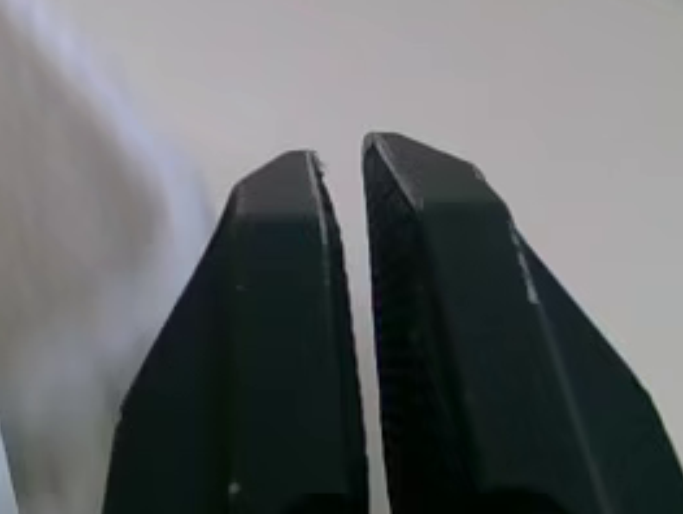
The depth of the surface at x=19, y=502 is 161 millimeters.
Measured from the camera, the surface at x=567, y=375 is 69 millimeters away.
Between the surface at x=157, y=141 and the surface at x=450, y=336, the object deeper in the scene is the surface at x=157, y=141.
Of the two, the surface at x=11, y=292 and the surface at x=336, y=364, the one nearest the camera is the surface at x=336, y=364.
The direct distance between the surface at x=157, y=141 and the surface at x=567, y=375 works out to 171 millimeters.
